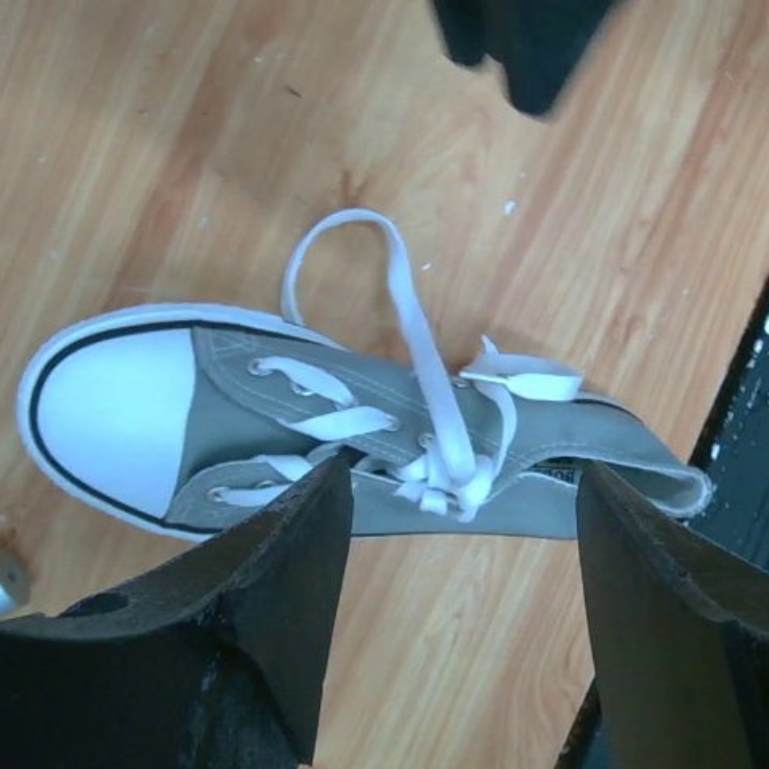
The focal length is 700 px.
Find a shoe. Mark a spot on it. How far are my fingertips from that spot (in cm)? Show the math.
Where the fingertips would meet: at (463, 472), depth ~ 14.9 cm
Shoe: at (191, 401), depth ~ 23.9 cm
Forward = object depth - fingertip depth = 23.9 - 14.9 = 9.0 cm
Right of the fingertips ~ -9.5 cm
Down from the fingertips ~ -1.4 cm
Total distance = sqrt(forward**2 + right**2 + down**2) = sqrt(9.0**2 + (-9.5)**2 + (-1.4)**2) = 13.2 cm
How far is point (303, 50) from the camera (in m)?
0.282
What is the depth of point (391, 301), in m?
0.301
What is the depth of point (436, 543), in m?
0.319
